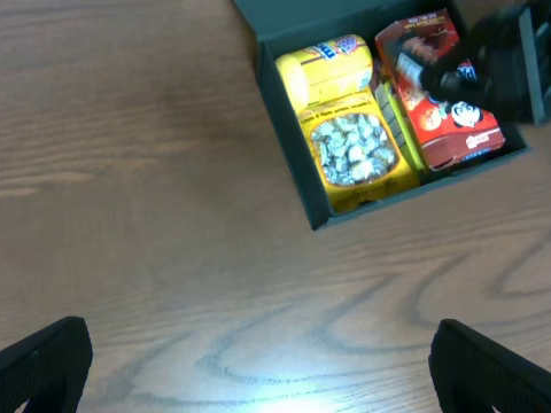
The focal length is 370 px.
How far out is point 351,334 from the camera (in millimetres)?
381

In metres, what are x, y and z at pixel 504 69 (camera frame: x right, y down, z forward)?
(0.125, -0.075, 0.209)

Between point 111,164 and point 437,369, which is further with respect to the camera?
point 111,164

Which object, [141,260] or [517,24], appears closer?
[517,24]

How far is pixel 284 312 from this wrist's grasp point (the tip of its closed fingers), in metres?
0.294

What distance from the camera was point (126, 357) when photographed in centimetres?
35.9

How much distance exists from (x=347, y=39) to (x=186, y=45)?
18.5cm

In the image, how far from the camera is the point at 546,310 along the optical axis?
1.319 feet

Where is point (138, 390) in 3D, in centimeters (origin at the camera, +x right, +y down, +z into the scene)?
(-13.4, 18.0, 35.4)

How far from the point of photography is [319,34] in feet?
1.204

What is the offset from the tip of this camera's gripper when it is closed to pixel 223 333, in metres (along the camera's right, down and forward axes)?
(-0.047, 0.093, 0.276)

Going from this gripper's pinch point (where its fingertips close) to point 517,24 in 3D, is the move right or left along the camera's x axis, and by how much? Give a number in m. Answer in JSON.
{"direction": "right", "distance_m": 0.129}

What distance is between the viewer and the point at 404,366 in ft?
1.245

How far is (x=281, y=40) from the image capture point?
1.169ft

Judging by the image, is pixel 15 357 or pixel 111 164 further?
pixel 111 164

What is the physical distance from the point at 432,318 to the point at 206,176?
279 mm

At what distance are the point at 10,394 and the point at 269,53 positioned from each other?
34.4 centimetres

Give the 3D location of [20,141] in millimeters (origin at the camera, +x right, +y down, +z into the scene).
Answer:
(-279, -71, 391)

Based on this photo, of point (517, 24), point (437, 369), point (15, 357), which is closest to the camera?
point (15, 357)

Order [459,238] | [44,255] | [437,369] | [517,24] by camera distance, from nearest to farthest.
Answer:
[437,369]
[517,24]
[44,255]
[459,238]

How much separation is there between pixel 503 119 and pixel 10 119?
0.461 m

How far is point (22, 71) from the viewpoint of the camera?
40.6 cm

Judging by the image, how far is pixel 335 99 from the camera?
0.381 metres

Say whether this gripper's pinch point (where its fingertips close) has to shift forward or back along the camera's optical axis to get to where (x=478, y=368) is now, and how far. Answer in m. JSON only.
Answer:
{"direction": "back", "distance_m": 0.017}

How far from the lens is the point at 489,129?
0.349 meters

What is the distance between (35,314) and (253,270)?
22.4 centimetres

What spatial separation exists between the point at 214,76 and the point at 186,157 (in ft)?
0.332
